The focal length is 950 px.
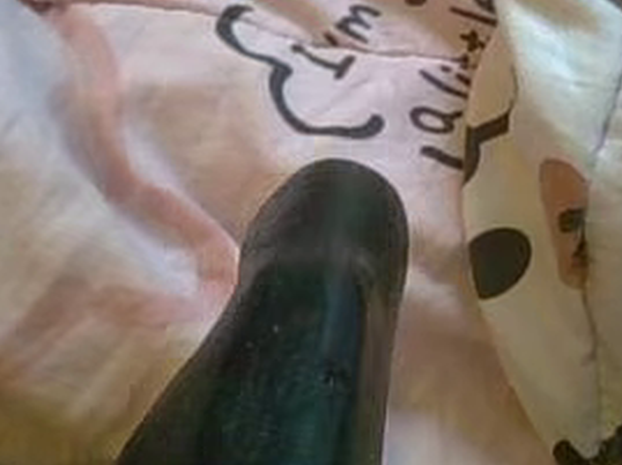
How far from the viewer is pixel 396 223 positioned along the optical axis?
0.317 ft

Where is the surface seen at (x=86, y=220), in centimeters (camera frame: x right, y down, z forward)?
(-5.4, -0.3, 24.2)

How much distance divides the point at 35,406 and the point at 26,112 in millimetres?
74

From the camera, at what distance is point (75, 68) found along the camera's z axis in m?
0.27

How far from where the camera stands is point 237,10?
29.0 centimetres

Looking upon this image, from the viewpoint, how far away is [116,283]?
239mm

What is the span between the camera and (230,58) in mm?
279

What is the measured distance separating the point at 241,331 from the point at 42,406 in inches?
7.16

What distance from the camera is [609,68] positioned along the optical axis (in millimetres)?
229

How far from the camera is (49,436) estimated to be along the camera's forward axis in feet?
0.81

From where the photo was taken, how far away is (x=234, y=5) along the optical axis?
29.0 centimetres

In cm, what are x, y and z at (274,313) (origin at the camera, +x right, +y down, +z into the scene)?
(-0.3, 0.6, 7.1)

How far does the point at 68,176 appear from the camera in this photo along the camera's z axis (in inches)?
9.71

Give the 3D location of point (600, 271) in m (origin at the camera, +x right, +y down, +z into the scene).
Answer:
(0.072, 0.010, 0.228)

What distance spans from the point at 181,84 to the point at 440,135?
0.247ft

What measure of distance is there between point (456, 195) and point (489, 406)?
59mm

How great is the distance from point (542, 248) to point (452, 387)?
0.05m

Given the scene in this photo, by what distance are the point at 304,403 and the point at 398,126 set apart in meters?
0.21
